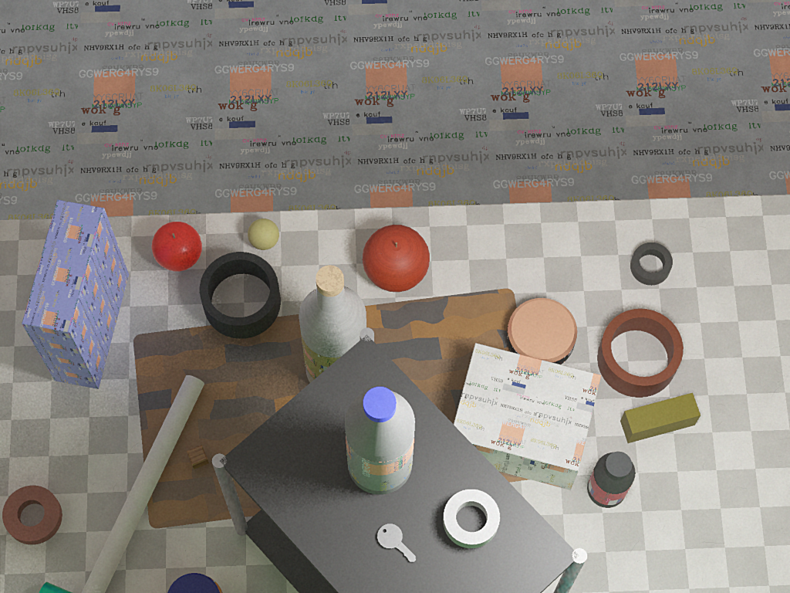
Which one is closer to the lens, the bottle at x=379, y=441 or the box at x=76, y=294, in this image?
the bottle
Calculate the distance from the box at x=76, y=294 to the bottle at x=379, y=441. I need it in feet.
1.6 feet
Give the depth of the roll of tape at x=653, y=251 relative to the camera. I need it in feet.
7.1 feet
